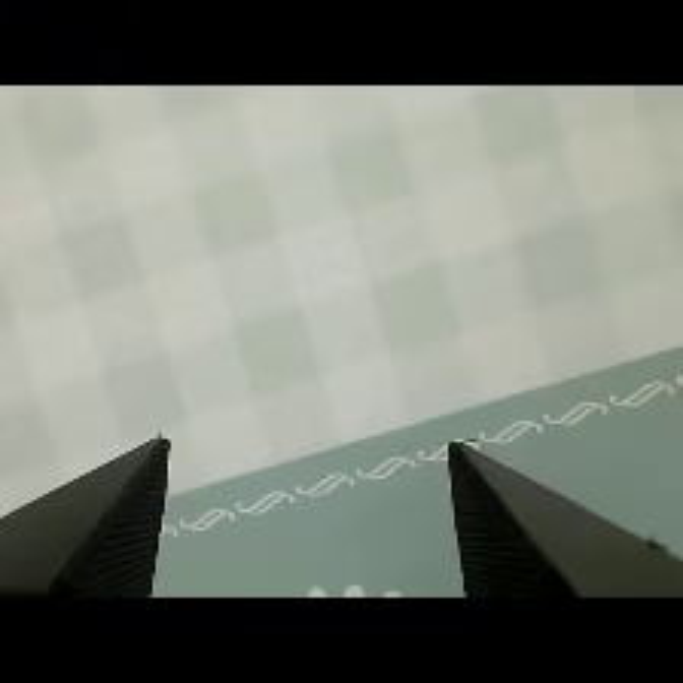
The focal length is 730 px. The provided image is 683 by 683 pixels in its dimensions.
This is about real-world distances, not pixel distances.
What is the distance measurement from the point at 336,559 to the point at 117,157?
253 millimetres

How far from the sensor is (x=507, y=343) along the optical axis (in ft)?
1.28

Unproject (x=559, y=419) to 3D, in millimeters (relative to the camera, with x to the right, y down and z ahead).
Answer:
(129, 35, 391)

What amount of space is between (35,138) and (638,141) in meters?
0.32

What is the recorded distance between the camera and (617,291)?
382 millimetres

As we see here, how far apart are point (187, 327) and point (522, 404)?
0.19 m

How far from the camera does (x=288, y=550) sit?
1.343 feet

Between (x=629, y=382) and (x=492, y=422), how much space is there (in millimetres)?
74

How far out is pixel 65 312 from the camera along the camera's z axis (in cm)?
41.2

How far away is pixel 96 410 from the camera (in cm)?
41.4

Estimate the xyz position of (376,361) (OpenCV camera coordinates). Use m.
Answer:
(0.032, 0.004, 0.397)

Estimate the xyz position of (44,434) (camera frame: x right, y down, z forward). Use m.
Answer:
(-0.157, 0.047, 0.419)

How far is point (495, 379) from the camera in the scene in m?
0.39

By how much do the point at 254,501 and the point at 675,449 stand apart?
0.745 feet

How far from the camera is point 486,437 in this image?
1.295 ft

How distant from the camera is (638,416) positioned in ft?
1.27

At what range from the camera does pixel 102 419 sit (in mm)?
414

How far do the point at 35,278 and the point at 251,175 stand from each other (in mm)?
136
